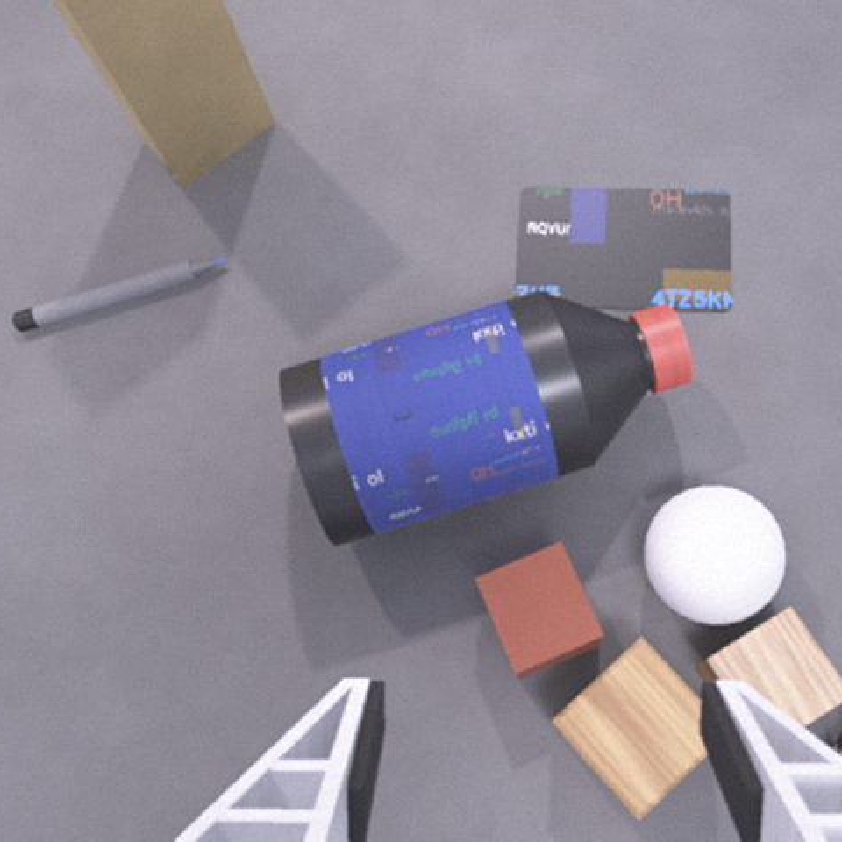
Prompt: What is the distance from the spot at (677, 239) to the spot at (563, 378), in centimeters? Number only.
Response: 11.4

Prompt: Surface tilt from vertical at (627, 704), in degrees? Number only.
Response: 90

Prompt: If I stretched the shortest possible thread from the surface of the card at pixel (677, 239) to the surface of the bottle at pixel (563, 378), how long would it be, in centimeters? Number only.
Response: 2.2

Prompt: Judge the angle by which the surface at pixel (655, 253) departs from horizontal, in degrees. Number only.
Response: 0

